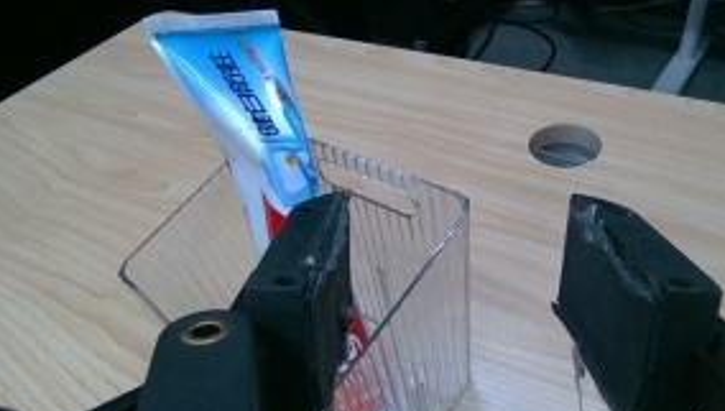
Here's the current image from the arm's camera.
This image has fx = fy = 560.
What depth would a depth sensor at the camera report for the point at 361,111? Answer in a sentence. Judging by eye, the point at 361,111 is 45.9 centimetres from the camera.
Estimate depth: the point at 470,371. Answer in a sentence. Measured from the camera, the point at 470,371 is 27.2 centimetres away.
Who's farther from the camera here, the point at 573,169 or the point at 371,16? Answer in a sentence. Between the point at 573,169 and the point at 371,16, the object deeper in the scene is the point at 371,16.
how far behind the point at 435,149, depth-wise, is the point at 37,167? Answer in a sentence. The front-to-back separation from the point at 435,149 back to the point at 37,167 is 9.0 centimetres.
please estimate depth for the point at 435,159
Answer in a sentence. The point at 435,159 has a depth from the camera of 39.6 centimetres.
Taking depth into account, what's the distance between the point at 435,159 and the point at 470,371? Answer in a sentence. From the point at 435,159 to the point at 470,371 it is 17.0 centimetres.
